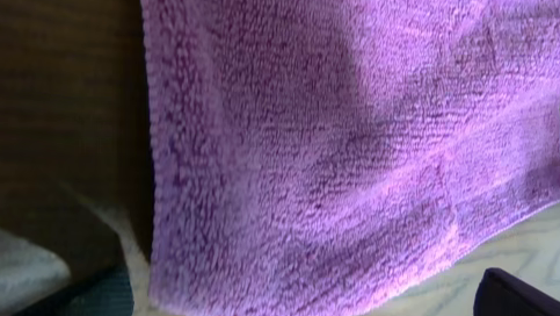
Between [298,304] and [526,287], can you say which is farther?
[298,304]

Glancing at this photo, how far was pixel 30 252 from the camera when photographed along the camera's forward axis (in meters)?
0.090

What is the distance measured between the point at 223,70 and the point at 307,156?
1.54 inches

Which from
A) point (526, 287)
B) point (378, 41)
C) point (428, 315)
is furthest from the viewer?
point (428, 315)

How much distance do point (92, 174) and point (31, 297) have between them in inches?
1.25

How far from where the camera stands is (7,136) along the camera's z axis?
0.083 m

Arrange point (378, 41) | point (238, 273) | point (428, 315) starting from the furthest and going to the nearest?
point (428, 315) > point (378, 41) > point (238, 273)

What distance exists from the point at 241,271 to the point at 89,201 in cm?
4.2

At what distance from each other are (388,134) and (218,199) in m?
0.074

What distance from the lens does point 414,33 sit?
0.478 ft

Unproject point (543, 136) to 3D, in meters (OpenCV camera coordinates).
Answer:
(0.172, -0.014, 0.235)

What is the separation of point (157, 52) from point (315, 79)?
5.4cm

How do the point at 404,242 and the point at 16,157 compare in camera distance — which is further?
the point at 404,242

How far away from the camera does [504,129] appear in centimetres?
20.6

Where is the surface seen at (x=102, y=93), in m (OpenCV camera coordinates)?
(-0.042, -0.015, 0.092)

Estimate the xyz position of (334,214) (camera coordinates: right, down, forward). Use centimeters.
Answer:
(1.9, 2.0, 13.1)

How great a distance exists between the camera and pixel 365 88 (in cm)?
13.5

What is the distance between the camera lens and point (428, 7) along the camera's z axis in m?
0.147

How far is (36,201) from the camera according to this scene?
0.290 feet

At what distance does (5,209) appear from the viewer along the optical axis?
0.085 metres

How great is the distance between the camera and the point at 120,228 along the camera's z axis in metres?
0.101

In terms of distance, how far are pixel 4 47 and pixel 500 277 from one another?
119mm

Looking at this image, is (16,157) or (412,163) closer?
(16,157)
